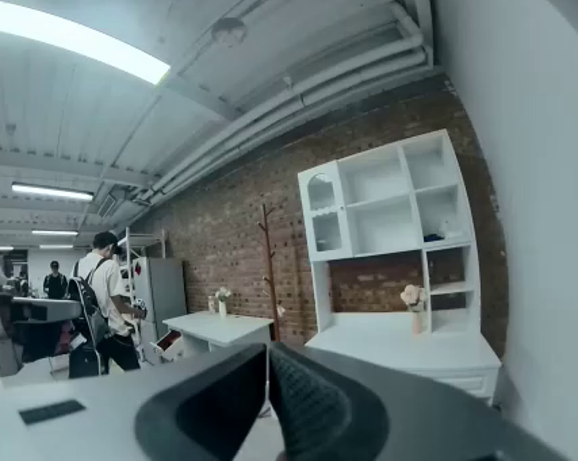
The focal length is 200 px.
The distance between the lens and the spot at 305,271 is 5.7 ft.
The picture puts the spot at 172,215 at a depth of 9.7 ft.
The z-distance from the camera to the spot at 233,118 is 6.2 ft.
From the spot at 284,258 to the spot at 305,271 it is 0.8 ft.
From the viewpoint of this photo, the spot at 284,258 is 6.1 ft away.
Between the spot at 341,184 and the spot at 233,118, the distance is 4.5 ft.
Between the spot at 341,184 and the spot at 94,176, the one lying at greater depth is the spot at 94,176.
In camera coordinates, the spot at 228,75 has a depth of 5.0 ft.
